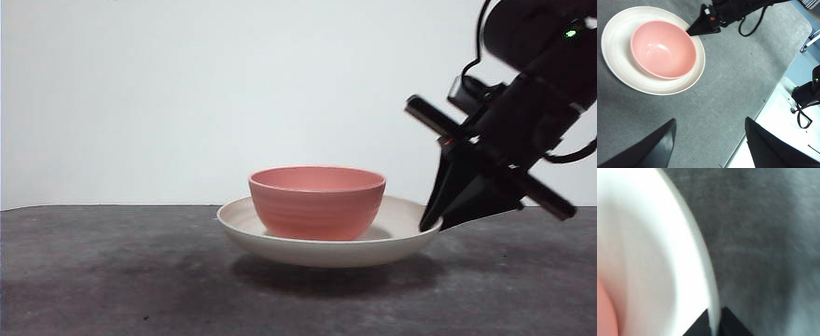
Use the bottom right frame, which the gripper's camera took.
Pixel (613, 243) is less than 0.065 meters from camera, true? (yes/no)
no
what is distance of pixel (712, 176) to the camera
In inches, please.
approximately 6.9 inches
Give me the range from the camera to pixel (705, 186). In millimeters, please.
approximately 179 millimeters
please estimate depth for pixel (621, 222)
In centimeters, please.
approximately 14.9 centimeters
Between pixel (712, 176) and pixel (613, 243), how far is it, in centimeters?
approximately 7.2 centimeters
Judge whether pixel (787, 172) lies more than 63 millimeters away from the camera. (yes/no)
yes
